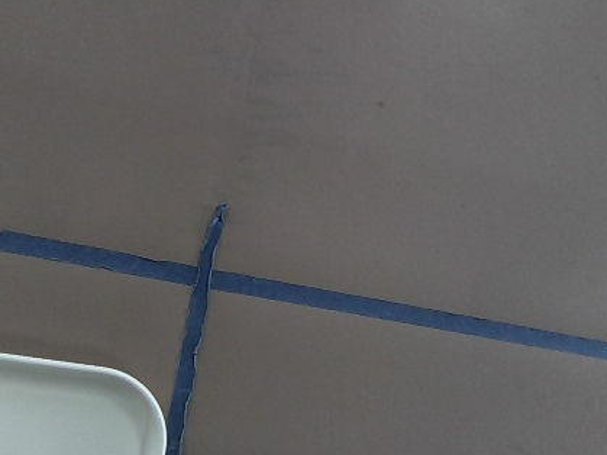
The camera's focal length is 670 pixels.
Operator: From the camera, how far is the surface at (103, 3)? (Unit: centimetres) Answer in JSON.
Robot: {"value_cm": 34.2}
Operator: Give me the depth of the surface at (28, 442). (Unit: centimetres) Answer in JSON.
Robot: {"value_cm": 30.4}
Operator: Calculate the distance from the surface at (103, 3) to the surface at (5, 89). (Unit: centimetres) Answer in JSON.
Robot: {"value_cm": 6.5}
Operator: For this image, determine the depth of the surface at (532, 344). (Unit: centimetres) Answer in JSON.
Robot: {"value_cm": 38.0}
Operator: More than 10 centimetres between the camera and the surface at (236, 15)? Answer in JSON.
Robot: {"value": true}
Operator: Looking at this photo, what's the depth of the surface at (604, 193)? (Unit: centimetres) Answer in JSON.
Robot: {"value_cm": 40.4}
